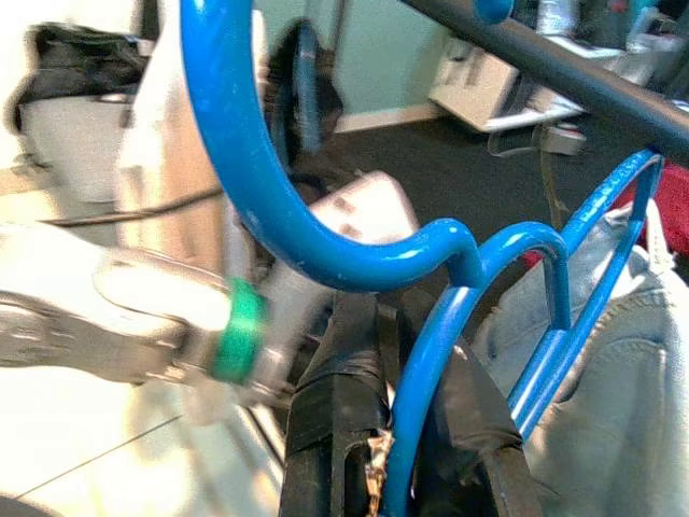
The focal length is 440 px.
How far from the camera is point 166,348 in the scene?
8.43 inches

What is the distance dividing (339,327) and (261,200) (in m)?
0.028

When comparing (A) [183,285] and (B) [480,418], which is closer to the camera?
(B) [480,418]

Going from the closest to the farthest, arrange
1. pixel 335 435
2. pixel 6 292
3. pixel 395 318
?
pixel 335 435 → pixel 395 318 → pixel 6 292

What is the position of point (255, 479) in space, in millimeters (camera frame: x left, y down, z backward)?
(185, 465, -892)

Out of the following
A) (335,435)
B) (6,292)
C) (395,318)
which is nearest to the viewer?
(335,435)

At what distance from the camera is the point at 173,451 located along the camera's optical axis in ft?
2.969

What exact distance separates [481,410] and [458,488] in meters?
0.011

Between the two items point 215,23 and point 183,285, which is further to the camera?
point 183,285

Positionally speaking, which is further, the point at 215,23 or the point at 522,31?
the point at 522,31

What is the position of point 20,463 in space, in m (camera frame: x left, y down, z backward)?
(0.630, 0.406, -0.842)

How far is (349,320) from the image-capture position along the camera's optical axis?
78 millimetres

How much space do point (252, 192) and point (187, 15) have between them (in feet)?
0.089

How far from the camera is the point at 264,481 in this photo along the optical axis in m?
0.891

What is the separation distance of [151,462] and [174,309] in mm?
843

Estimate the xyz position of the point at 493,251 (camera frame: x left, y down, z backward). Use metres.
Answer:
(-0.026, -0.001, -0.076)

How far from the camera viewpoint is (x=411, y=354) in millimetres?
69

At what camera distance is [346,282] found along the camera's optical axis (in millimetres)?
60

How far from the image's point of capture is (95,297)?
20.5 cm

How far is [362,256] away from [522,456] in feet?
0.121

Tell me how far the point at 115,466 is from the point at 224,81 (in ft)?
3.379

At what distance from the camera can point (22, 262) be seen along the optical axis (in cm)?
19.8

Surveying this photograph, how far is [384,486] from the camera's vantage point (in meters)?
0.062
